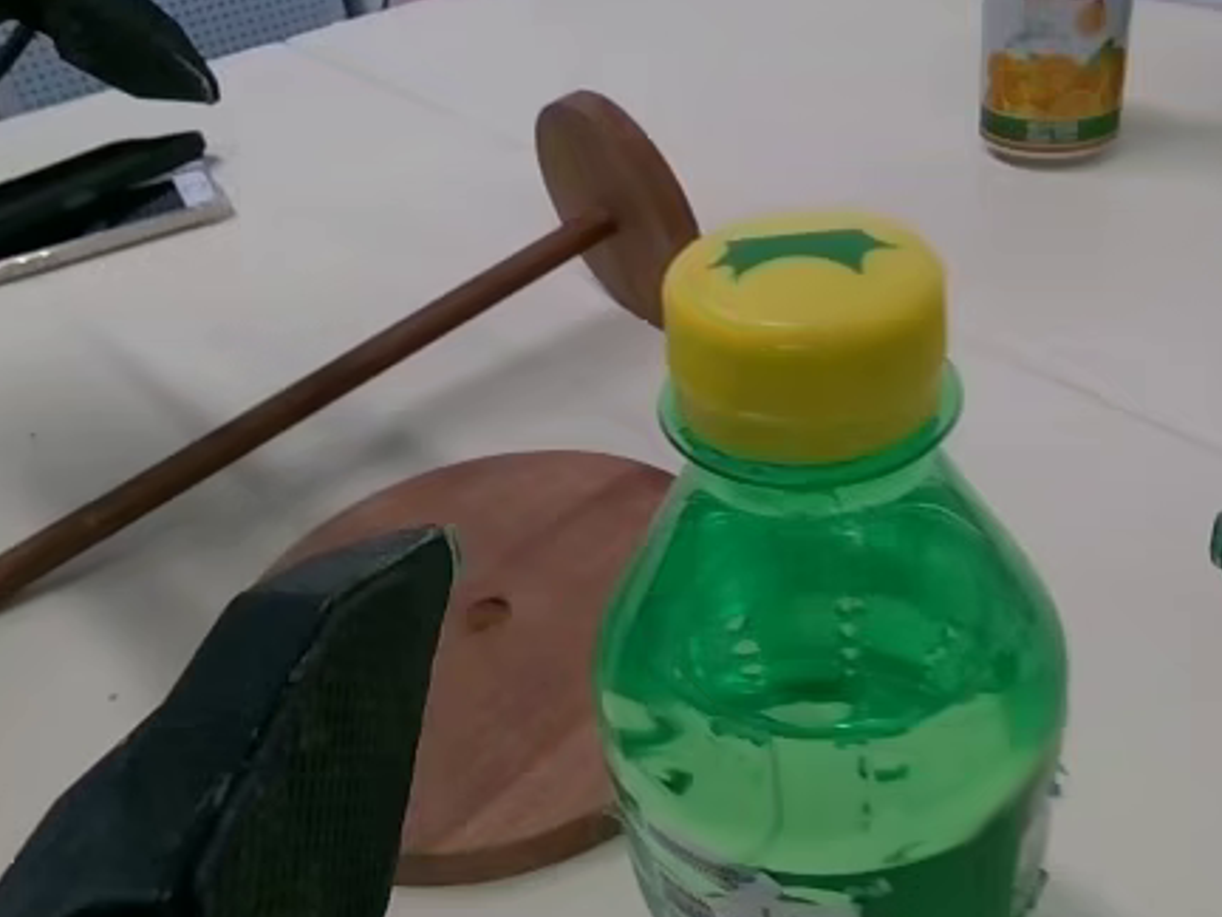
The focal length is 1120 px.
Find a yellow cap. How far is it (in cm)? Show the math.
Location: (804, 321)
Edges: (668, 338), (943, 338)
Size in pixels = 943 − 668 = 275 px
Physical size ≈ 2.8 cm
Distance = focal length × physical size / size in pixels = 1120 × 2.8 / 275 = 11.4 cm
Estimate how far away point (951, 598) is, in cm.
12.8
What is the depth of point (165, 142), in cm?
60.8
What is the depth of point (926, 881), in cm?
13.4
